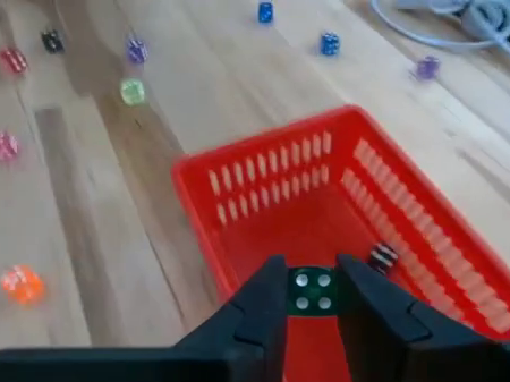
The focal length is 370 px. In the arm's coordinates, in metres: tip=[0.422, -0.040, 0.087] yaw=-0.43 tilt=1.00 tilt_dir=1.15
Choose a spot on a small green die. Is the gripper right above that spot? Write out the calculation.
Small green die: pixel (312, 288)
Going straight down, the gripper lands at: (301, 352)
Error right in the image ≈ -0.001 m
Error up in the image ≈ -0.010 m, ignoring height (the point only appears above the landing spot because of the viewpoint)
Image right, in the arm's axes = (cos(yaw), sin(yaw)) = (cos(-0.43), sin(-0.43)) = (0.909, -0.417)
Image up, in the arm's axes = (-sin(yaw), cos(yaw)) = (0.417, 0.909)
Move = error right × image right + error up × image up = -0.001 × (0.909, -0.417) + (-0.010) × (0.417, 0.909) = (-0.005, -0.009) m
Target = tip + move = (0.422, -0.040) + (-0.005, -0.009) = (0.417, -0.049) m
Distance to move = √((-0.005)² + (-0.009)²) = 0.010 m
Lined up (within 0.02 m)? 0.010 < 0.02, so yes
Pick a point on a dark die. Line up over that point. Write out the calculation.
Dark die: pixel (382, 257)
Going straight down, the gripper lands at: (301, 352)
Error right in the image ≈ 0.047 m
Error up in the image ≈ 0.047 m
Image right, in the arm's axes = (cos(yaw), sin(yaw)) = (cos(-0.43), sin(-0.43)) = (0.909, -0.417)
Image up, in the arm's axes = (-sin(yaw), cos(yaw)) = (0.417, 0.909)
Move = error right × image right + error up × image up = 0.047 × (0.909, -0.417) + 0.047 × (0.417, 0.909) = (0.062, 0.023) m
Target = tip + move = (0.422, -0.040) + (0.062, 0.023) = (0.484, -0.017) m
Distance to move = √(0.062² + 0.023²) = 0.066 m
Lined up before moving (within 0.02 m)? 0.066 ≥ 0.02, so no
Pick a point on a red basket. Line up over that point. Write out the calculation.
Red basket: pixel (363, 215)
Going straight down, the gripper lands at: (301, 352)
Error right in the image ≈ 0.041 m
Error up in the image ≈ 0.079 m
Image right, in the arm's axes = (cos(yaw), sin(yaw)) = (cos(-0.43), sin(-0.43)) = (0.909, -0.417)
Image up, in the arm's axes = (-sin(yaw), cos(yaw)) = (0.417, 0.909)
Move = error right × image right + error up × image up = 0.041 × (0.909, -0.417) + 0.079 × (0.417, 0.909) = (0.070, 0.055) m
Target = tip + move = (0.422, -0.040) + (0.070, 0.055) = (0.492, 0.015) m
Distance to move = √(0.070² + 0.055²) = 0.089 m
Lined up before moving (within 0.02 m)? 0.089 ≥ 0.02, so no
